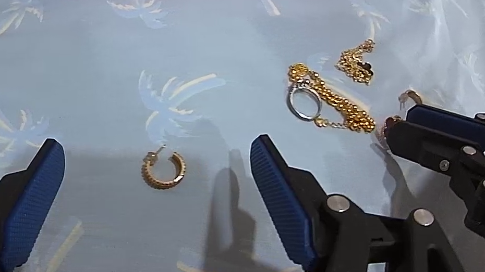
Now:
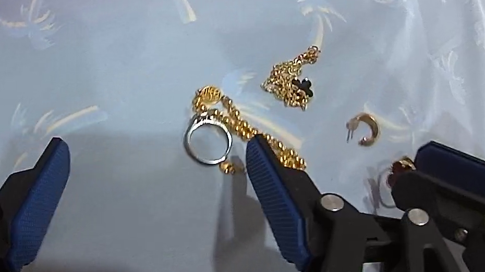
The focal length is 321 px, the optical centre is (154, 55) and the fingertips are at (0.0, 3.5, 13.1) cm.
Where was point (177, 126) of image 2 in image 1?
[279, 91]
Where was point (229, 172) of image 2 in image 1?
[323, 126]
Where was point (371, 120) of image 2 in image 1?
[415, 96]
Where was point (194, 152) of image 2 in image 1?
[295, 109]
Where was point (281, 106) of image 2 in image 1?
[351, 81]
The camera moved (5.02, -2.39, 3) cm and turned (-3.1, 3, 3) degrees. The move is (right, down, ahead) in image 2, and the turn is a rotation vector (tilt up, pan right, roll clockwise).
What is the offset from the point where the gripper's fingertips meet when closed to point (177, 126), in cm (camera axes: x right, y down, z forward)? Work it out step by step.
In image 1: (279, 91)
Lens distortion: too large to triangulate
Estimated depth ≈ 13.9 cm
Right of the camera = (x − centre x) × depth ÷ focal length = (177 − 154) × 13.9 ÷ 321 = 1.0 cm
Down from the camera = (y − centre y) × depth ÷ focal length = (126 − 55) × 13.9 ÷ 321 = 3.1 cm
From the fingertips = (right, down, depth) − fingertips = (1.0, 3.1, 13.9) − (0.0, 3.5, 13.1) = (1.0, -0.4, 0.8) cm
Between the fingers? maybe
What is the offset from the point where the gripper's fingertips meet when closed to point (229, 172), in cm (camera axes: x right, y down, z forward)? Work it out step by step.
In image 1: (323, 126)
Lens distortion: too large to triangulate
Estimated depth ≈ 12.4 cm
Right of the camera ≈ 3.1 cm
Down from the camera ≈ 4.9 cm
From the fingertips = (right, down, depth) − fingertips = (3.1, 4.9, 12.4) − (0.0, 3.5, 13.1) = (3.1, 1.4, -0.7) cm
Between the fingers? maybe
